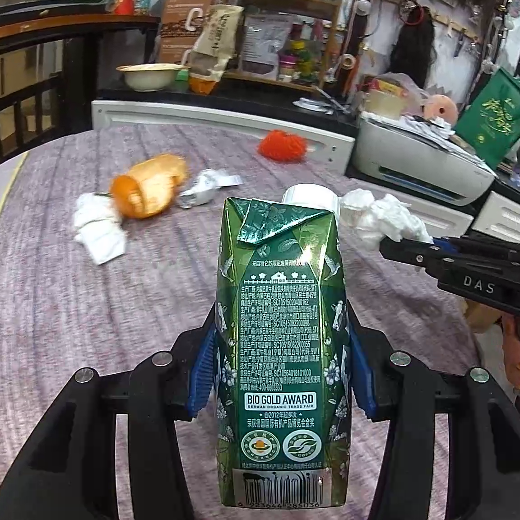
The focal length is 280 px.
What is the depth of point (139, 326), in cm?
18.2
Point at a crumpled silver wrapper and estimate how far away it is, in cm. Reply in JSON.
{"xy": [206, 188], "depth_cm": 30.0}
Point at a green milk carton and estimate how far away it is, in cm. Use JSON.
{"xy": [280, 339], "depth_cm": 8.6}
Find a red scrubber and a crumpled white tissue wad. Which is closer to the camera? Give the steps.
Red scrubber: at (283, 145), depth ≈ 43.1 cm
Crumpled white tissue wad: at (381, 215), depth ≈ 19.4 cm
Depths: 19.4 < 43.1
Answer: crumpled white tissue wad
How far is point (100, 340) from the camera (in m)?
0.162
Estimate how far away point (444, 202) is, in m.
0.720
